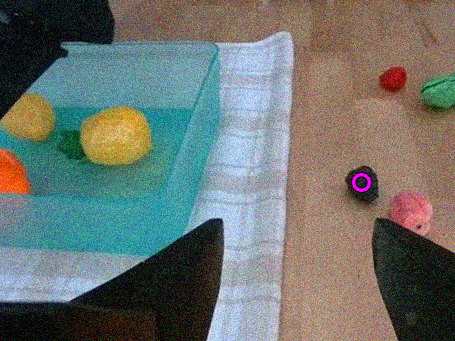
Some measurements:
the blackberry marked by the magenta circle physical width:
22mm
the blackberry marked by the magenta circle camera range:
263mm
